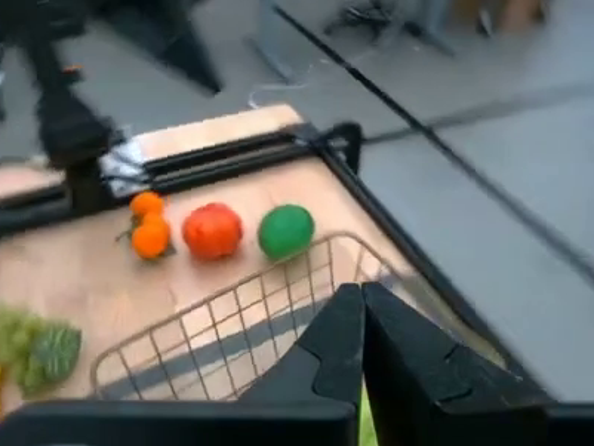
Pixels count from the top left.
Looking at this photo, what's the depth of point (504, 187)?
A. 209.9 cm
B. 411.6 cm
A
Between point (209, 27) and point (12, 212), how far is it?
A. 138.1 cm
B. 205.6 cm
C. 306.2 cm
C
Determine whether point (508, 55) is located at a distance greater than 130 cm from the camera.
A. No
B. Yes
B
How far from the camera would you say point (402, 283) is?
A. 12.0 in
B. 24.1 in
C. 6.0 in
B
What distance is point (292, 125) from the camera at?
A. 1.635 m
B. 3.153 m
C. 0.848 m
C
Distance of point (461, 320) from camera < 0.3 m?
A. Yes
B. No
B
